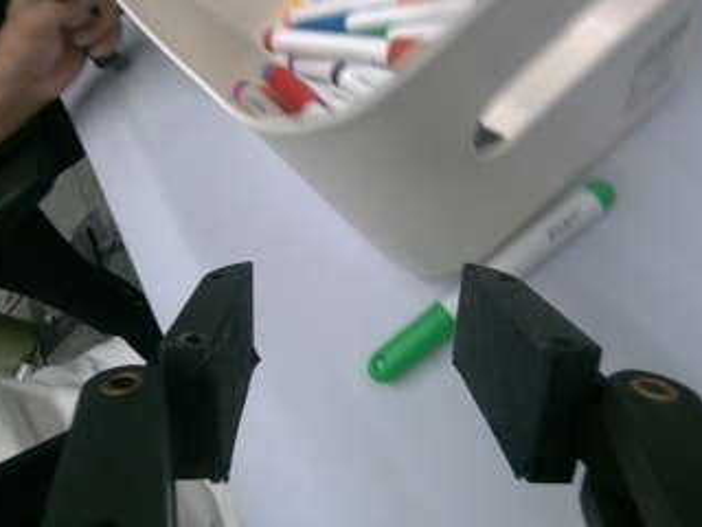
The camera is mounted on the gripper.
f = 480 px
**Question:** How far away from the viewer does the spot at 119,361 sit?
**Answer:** 41.7 cm.

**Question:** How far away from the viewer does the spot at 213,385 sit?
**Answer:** 7.1 cm.

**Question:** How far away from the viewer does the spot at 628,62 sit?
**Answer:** 17.2 cm.

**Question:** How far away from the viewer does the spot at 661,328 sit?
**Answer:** 20.2 cm.

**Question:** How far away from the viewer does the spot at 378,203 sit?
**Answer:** 15.6 cm.

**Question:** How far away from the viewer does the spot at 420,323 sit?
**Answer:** 22.7 cm.

